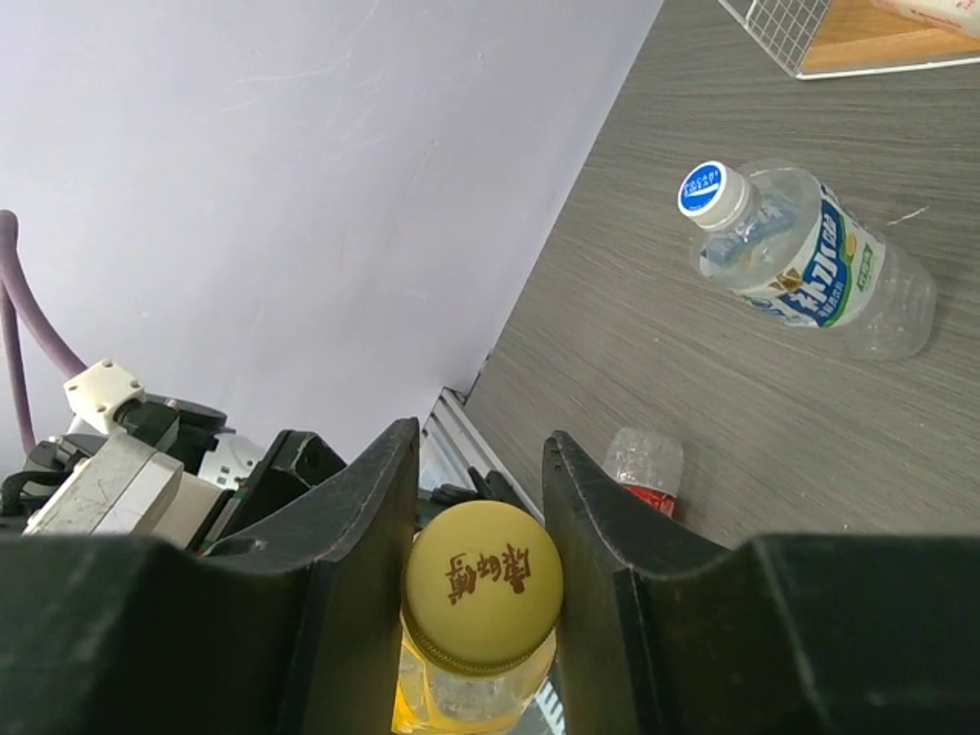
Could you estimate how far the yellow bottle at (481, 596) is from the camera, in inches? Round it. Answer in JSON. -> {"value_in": 4}
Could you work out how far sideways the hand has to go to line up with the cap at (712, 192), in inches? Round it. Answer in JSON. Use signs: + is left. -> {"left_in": -4}
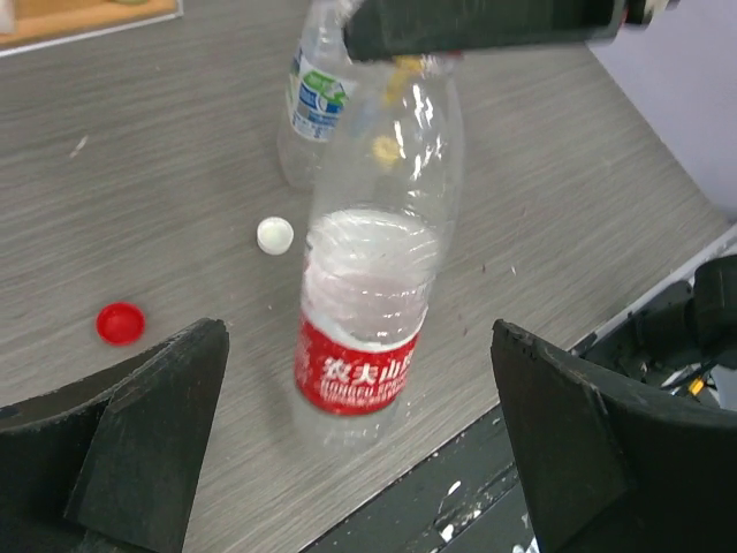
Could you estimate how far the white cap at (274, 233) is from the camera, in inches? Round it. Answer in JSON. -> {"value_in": 15}
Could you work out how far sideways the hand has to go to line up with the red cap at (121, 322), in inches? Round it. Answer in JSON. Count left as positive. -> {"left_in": 7}
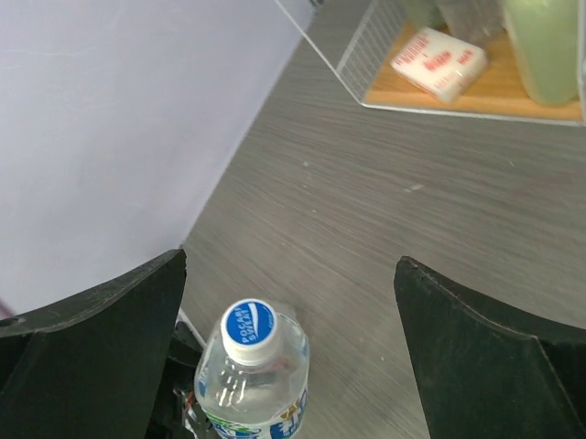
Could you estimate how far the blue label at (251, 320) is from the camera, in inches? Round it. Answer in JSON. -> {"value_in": 7}
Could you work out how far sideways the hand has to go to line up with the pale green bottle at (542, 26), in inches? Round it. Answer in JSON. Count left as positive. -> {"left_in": -8}
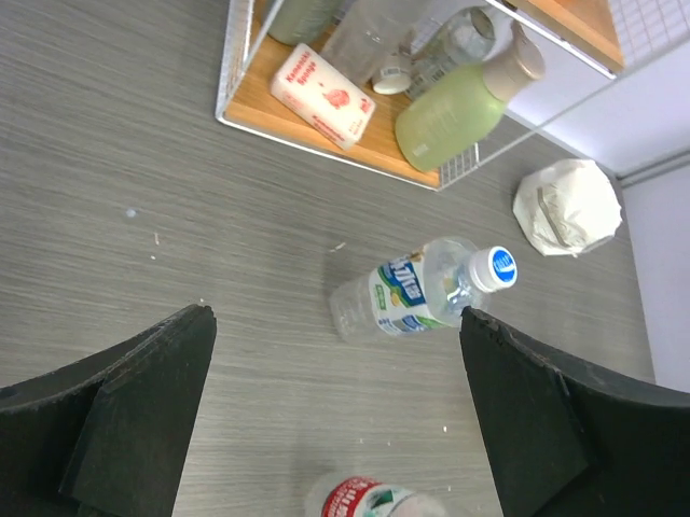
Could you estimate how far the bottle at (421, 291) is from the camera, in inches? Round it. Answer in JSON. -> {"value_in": 13}
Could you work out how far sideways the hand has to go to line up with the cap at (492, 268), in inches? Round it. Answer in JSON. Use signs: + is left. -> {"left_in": -4}
